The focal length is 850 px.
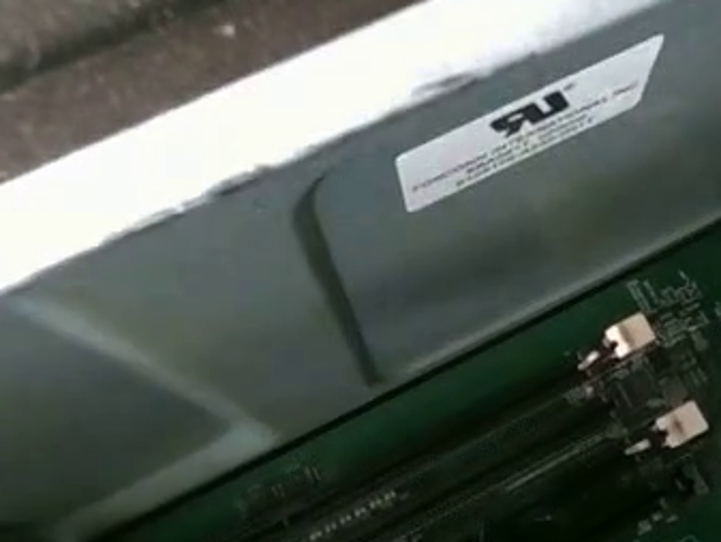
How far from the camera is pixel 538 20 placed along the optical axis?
0.146ft

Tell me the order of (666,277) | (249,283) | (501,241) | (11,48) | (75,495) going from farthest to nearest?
(666,277)
(75,495)
(501,241)
(249,283)
(11,48)

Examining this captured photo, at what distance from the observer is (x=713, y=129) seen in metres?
0.121

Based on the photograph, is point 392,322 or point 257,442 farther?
point 257,442

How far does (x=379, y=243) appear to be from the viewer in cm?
10.0

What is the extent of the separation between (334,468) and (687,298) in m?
0.088

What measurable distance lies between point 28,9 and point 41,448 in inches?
3.71

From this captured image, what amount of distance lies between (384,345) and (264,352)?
0.109ft

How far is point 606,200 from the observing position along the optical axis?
13.1 cm

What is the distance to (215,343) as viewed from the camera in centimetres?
11.1

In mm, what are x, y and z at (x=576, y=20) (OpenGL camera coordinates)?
(12, 14, -44)

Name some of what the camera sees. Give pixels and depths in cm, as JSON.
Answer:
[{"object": "grey case wall", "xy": [433, 236], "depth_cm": 10.7}]

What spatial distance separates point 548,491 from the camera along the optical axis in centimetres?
17.6

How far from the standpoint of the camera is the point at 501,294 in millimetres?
158

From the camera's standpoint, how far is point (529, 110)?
3.27 inches

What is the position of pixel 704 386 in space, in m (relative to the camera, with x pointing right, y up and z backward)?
(0.077, -0.026, -0.182)

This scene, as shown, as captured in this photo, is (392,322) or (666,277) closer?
(392,322)

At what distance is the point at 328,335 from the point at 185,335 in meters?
0.030
